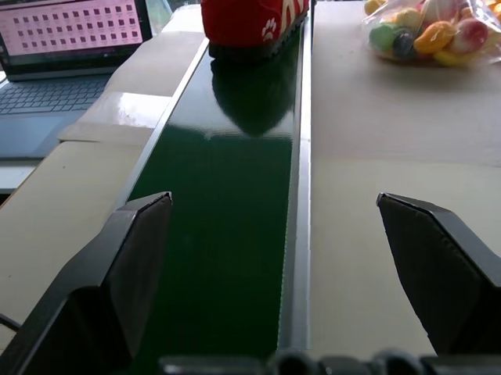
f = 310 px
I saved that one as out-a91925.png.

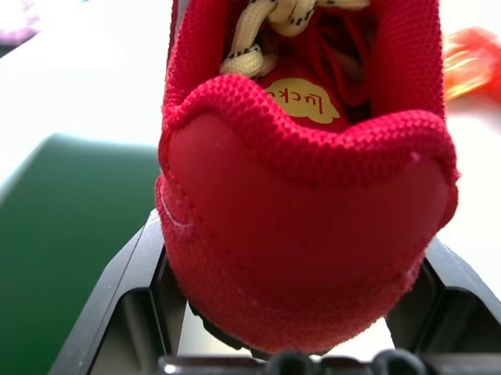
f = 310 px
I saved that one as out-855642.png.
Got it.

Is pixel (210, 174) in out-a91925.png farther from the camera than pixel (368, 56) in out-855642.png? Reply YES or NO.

YES

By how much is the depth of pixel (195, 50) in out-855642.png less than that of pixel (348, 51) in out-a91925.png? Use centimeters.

31 cm

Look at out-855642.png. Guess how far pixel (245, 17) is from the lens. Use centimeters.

7 cm

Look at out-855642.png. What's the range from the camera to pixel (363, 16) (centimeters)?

7 cm

